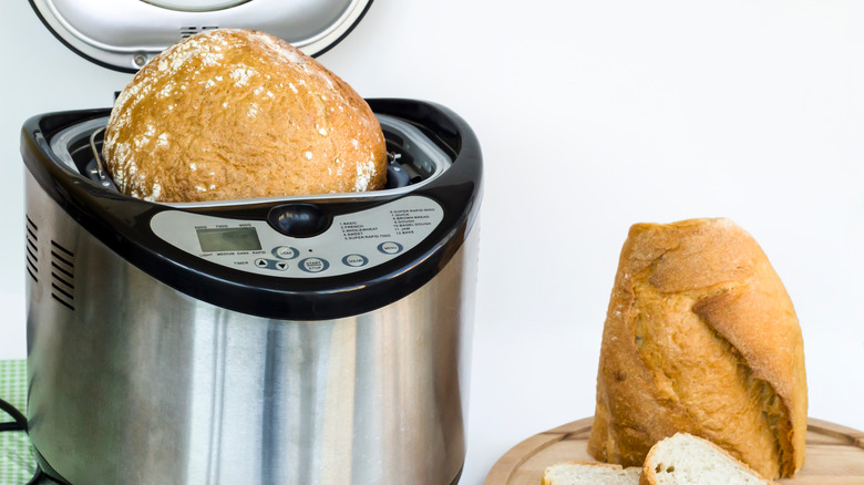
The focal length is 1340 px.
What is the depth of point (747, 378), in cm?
95.0
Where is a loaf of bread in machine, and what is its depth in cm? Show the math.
Position in the image: (240, 124)
Edge pixels: (110, 120), (380, 131)
Size in the image = √((380 − 110)² + (131 − 120)²) = 270 px
Real size ≈ 16.4 cm
Distance = focal length × real size / size in the image = 1340 × 16.4 / 270 = 81.4 cm
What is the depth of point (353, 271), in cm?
73.9
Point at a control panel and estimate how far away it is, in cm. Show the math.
Position in the image: (306, 249)
Edge pixels: (155, 234), (441, 220)
Size in the image = √((441 − 155)² + (234 − 220)²) = 286 px
Real size ≈ 16.1 cm
Distance = focal length × real size / size in the image = 1340 × 16.1 / 286 = 75.4 cm
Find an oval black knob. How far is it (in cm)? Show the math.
Position in the image: (298, 219)
Edge pixels: (267, 217), (329, 223)
Size in the image = √((329 − 267)² + (223 − 217)²) = 62 px
Real size ≈ 3.6 cm
Distance = focal length × real size / size in the image = 1340 × 3.6 / 62 = 77.8 cm
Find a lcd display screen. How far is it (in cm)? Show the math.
Position in the image: (229, 239)
Edge pixels: (198, 239), (259, 240)
Size in the image = √((259 − 198)² + (240 − 239)²) = 61 px
Real size ≈ 3.4 cm
Distance = focal length × real size / size in the image = 1340 × 3.4 / 61 = 74.7 cm
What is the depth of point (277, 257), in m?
0.74
